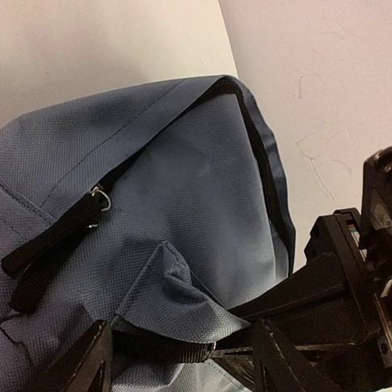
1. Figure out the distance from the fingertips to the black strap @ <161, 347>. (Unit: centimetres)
1.2 centimetres
